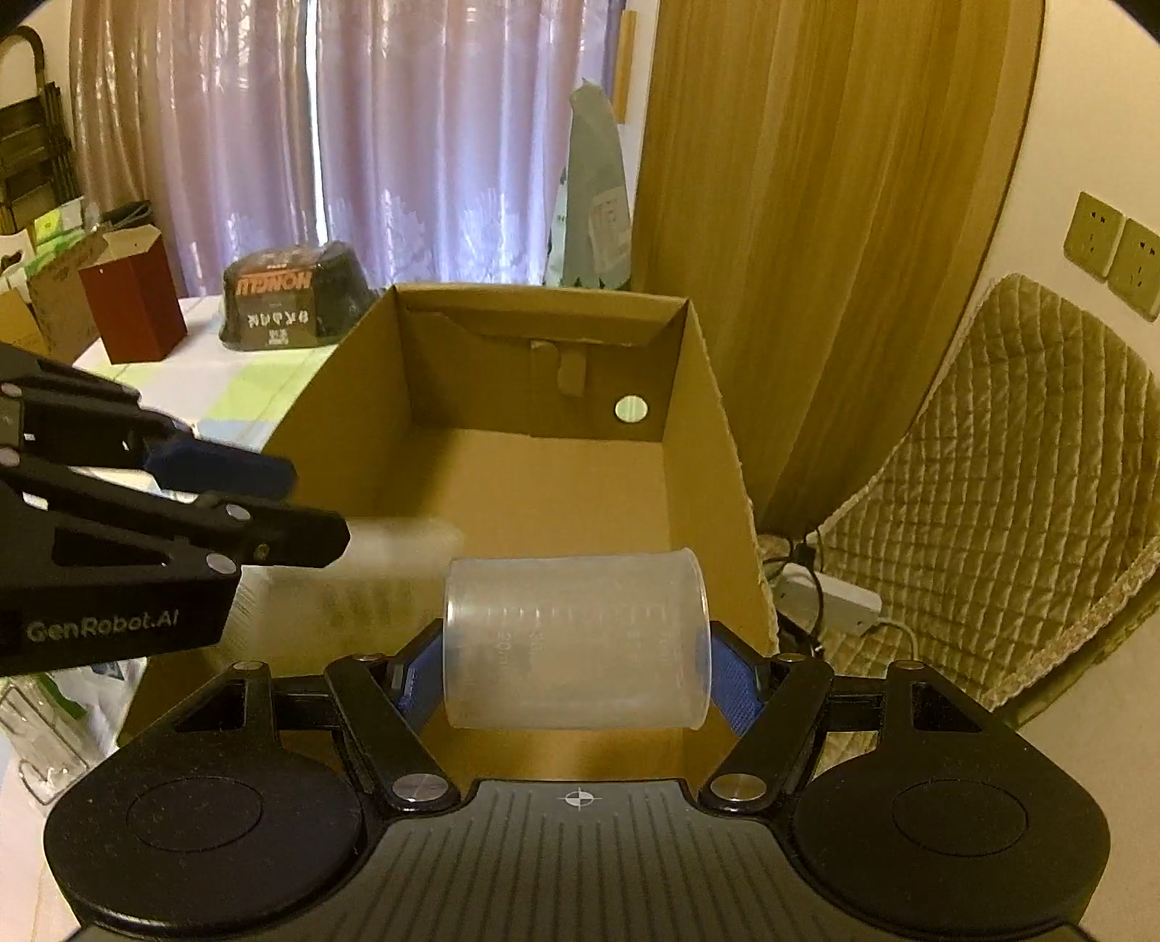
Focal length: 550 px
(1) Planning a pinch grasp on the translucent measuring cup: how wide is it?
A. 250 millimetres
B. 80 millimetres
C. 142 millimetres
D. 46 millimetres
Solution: D
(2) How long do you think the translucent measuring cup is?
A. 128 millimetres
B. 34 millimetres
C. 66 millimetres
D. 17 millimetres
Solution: C
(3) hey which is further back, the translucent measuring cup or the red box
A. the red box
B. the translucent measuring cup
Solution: A
